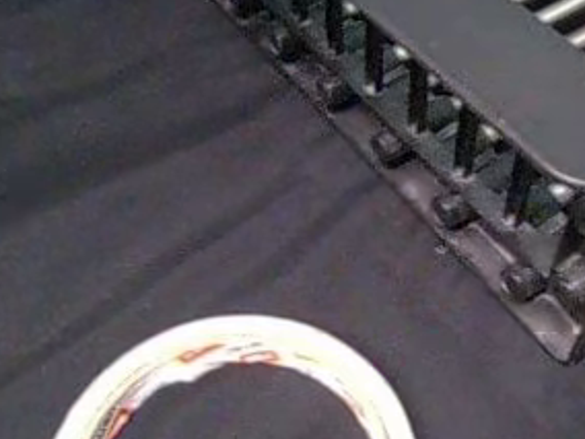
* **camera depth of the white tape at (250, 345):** 22.8 cm
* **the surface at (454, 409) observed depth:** 21.8 cm
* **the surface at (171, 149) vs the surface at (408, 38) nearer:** the surface at (408, 38)
